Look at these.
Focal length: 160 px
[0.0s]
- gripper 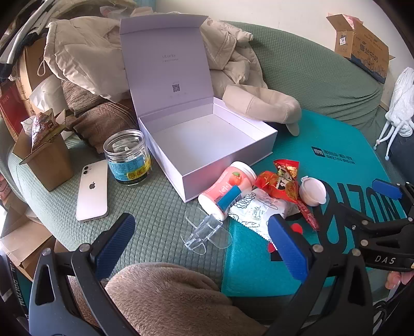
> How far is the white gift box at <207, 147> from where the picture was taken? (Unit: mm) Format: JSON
{"value_mm": 337}
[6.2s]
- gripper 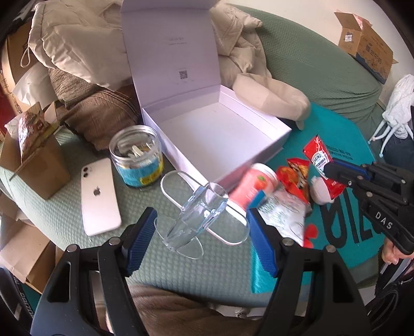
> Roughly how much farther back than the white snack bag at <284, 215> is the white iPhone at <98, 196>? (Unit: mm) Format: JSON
{"value_mm": 32}
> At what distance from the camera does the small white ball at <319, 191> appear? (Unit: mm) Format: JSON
{"value_mm": 255}
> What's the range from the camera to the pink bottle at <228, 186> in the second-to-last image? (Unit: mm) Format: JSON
{"value_mm": 213}
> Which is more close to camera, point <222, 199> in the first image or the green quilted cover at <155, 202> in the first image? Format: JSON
{"value": "point <222, 199> in the first image"}
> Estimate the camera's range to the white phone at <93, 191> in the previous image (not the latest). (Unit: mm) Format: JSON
{"value_mm": 244}
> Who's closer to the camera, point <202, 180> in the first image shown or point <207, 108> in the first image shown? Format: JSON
{"value": "point <202, 180> in the first image shown"}
